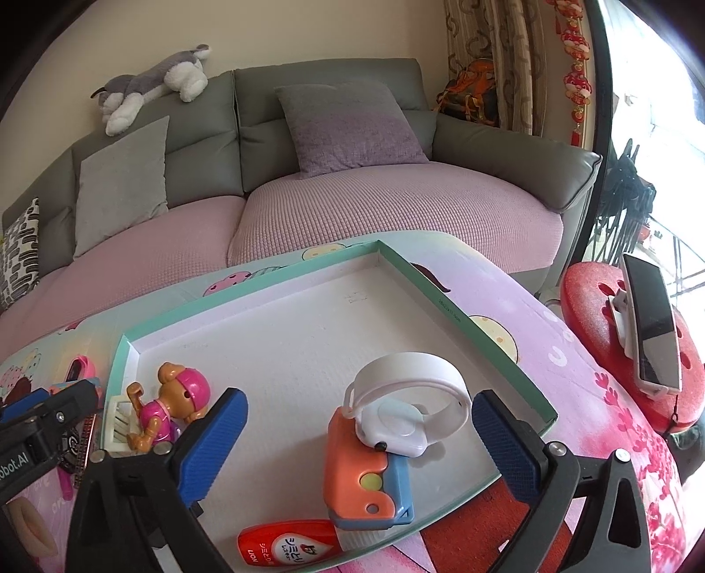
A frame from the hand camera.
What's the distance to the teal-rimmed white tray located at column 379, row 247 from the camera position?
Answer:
Close to 27.4 cm.
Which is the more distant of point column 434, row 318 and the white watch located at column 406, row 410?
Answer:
Point column 434, row 318 is farther.
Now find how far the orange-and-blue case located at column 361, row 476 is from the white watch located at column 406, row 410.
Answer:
Estimated: 4.1 cm.
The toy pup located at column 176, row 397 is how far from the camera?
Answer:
Somewhere near 14.6 cm.
